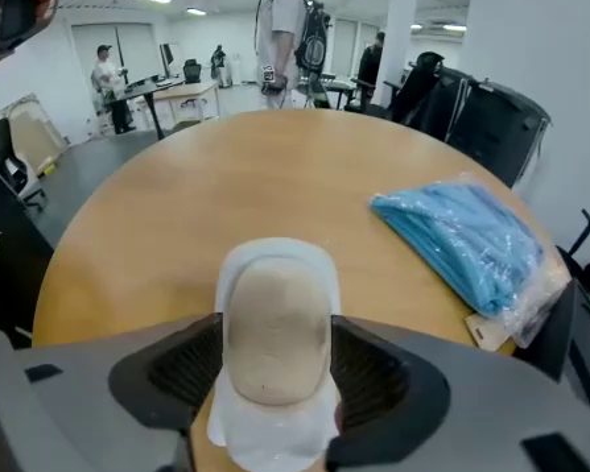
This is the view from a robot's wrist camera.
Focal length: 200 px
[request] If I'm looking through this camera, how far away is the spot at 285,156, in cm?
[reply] Depth: 35.7 cm.
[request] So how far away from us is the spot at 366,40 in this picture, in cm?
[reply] I'd say 350.4 cm.
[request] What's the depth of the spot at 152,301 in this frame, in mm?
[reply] Around 179 mm.
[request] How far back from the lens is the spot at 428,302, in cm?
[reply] It's about 20.0 cm away.
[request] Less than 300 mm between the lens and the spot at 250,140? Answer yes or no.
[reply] no
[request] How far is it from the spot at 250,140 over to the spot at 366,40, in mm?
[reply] My estimate is 5903 mm.
